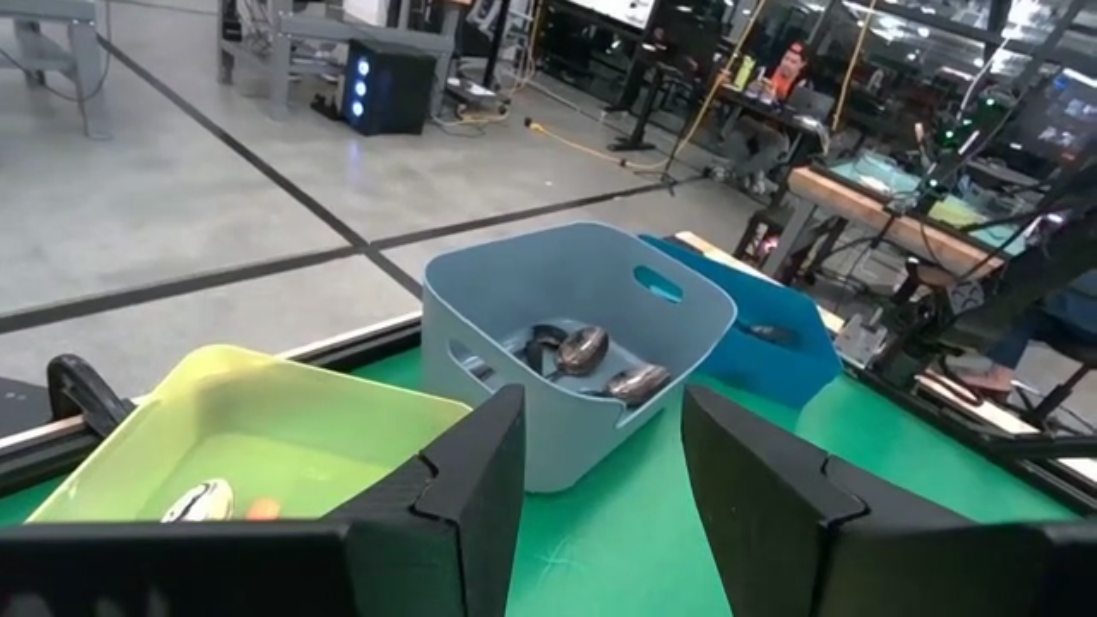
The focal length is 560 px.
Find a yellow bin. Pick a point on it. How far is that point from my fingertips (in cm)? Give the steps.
Where the fingertips would meet: pixel (605, 410), depth: about 11.0 cm
Yellow bin: pixel (283, 427), depth: about 37.6 cm
Ahead = object depth - fingertip depth = 37.6 - 11.0 = 26.6 cm
Right of the fingertips: about -19.4 cm
Down from the fingertips: about 5.9 cm
Total distance = sqrt(ahead^2 + right^2 + down^2) = sqrt(26.6^2 + (-19.4)^2 + 5.9^2) = 33.4 cm
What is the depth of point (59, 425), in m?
0.336
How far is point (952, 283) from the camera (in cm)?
64.9
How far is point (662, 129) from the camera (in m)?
5.022
